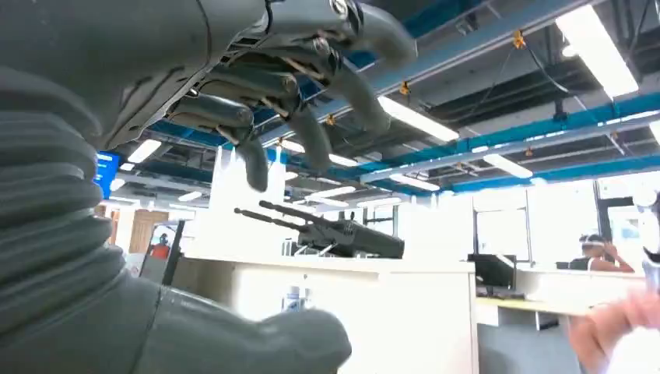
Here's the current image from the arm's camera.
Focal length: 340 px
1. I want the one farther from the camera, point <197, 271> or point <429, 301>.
Point <197, 271>.
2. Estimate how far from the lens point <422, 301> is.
18.0 in.
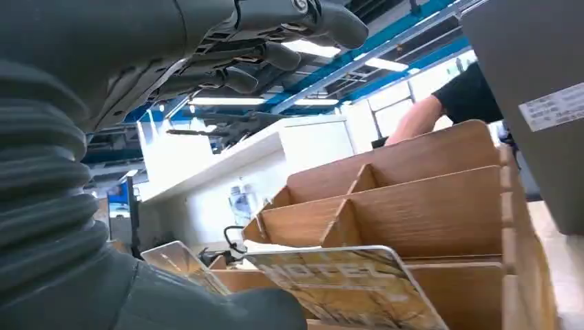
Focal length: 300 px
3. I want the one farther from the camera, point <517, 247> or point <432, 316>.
Point <517, 247>.
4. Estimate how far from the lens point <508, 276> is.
4.3 in.
